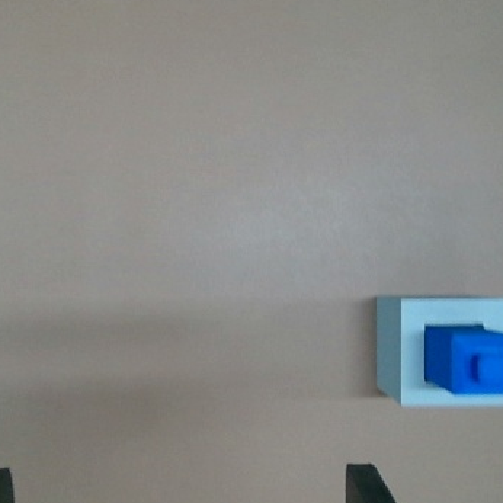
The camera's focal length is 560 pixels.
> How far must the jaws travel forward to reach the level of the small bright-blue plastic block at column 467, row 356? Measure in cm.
26 centimeters forward.
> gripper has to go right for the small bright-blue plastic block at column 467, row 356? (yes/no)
yes
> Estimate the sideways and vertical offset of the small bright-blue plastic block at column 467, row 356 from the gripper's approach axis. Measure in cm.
19 centimeters right, then 5 centimeters down.
